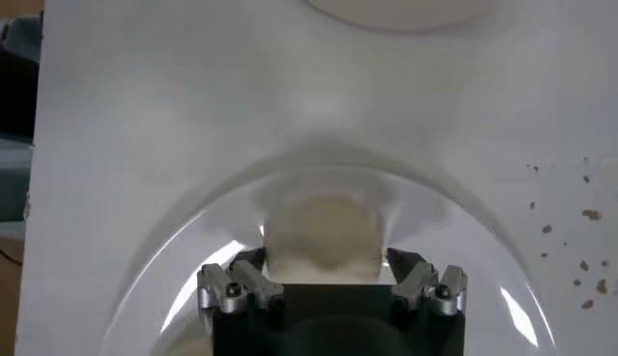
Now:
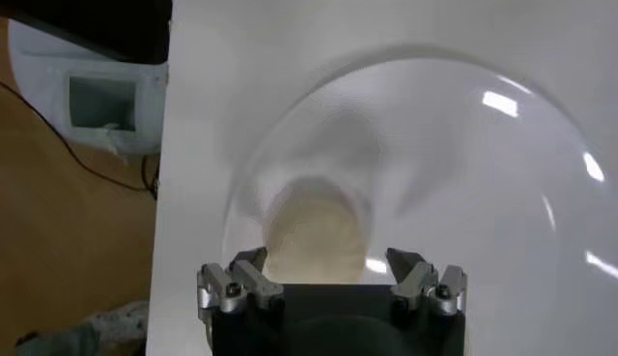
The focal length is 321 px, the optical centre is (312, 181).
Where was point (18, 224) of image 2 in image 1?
out of view
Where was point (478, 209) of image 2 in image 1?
hidden
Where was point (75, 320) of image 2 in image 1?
out of view
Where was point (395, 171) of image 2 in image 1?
hidden
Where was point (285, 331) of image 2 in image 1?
on the gripper
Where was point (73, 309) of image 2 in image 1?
out of view
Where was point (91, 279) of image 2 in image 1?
out of view
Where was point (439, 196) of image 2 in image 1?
hidden
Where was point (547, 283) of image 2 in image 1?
out of view
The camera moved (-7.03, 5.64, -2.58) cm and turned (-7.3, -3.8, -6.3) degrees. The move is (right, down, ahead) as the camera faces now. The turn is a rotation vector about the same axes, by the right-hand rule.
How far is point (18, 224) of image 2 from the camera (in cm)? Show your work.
Match in image 1: out of view, so can't triangulate
Estimated depth ≈ 100.0 cm
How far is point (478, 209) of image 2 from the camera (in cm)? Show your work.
Match in image 1: hidden, so can't triangulate
Estimated depth ≈ 27.3 cm
